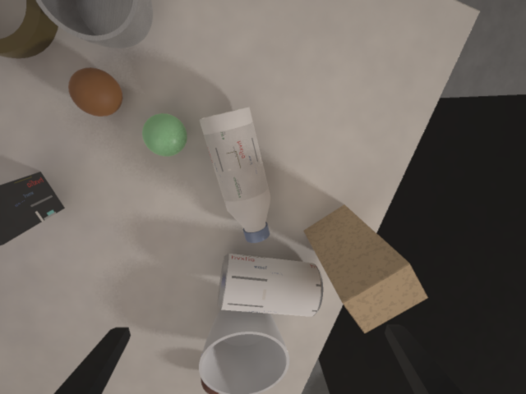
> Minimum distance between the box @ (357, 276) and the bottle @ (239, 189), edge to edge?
0.05m
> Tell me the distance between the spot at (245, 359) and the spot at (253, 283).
0.17m
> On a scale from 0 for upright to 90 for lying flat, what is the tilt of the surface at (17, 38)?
90°
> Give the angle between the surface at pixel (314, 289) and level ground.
38°
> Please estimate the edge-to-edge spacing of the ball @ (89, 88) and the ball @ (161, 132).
0.03m
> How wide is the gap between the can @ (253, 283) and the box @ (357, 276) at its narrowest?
0.01m
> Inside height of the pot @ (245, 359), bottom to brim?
0.06m
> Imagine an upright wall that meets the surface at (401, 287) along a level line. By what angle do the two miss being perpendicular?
0°
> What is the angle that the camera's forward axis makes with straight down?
21°
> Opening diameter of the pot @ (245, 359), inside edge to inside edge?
0.11m
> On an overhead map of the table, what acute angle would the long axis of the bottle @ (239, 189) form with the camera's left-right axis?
77°
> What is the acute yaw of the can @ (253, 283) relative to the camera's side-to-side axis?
11°
